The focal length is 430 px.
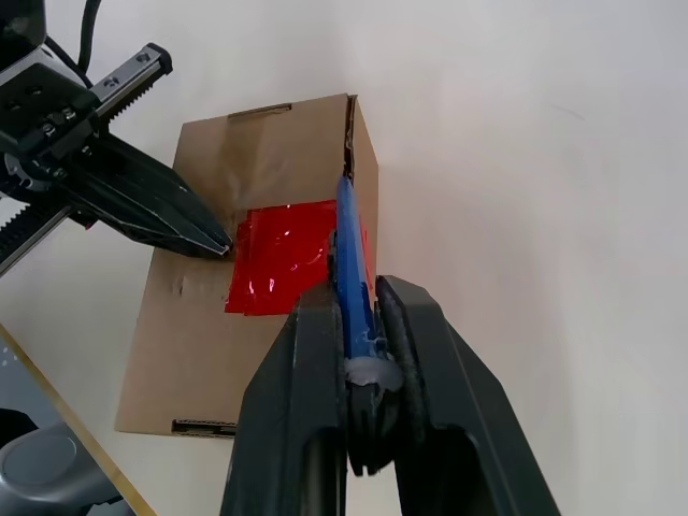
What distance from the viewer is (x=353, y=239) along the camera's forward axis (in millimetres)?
97

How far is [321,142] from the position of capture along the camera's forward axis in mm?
158

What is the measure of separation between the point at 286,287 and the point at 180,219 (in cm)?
4.7

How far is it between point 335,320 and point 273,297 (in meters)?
0.068

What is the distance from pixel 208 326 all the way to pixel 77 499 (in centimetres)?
29.8

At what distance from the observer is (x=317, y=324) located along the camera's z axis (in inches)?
2.79

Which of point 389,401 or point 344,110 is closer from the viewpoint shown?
point 389,401

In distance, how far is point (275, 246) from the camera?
0.145 metres

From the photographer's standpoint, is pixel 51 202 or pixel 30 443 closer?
pixel 51 202

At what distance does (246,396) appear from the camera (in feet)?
0.206

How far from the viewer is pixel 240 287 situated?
0.143 meters

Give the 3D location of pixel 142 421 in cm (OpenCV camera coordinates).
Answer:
(-6.1, 5.2, 13.2)

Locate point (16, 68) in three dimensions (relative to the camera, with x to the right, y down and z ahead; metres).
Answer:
(-0.111, -0.065, 0.146)

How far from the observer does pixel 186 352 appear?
0.456ft

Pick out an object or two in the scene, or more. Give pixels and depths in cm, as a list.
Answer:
- blue cutter (349,245): 9.6 cm

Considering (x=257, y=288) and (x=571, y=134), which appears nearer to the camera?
(x=257, y=288)

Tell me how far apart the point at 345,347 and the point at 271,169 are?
10.5cm

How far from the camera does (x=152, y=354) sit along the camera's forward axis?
143 mm
